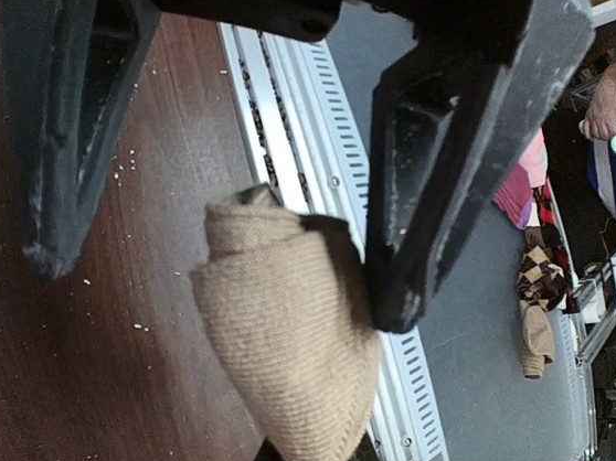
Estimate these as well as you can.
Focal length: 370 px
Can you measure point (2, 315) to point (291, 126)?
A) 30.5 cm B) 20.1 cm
A

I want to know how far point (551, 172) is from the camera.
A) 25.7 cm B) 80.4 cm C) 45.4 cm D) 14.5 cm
B

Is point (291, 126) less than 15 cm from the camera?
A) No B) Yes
A

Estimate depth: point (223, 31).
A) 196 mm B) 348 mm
B

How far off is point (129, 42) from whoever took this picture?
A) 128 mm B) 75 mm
B

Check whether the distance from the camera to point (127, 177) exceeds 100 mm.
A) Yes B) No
A

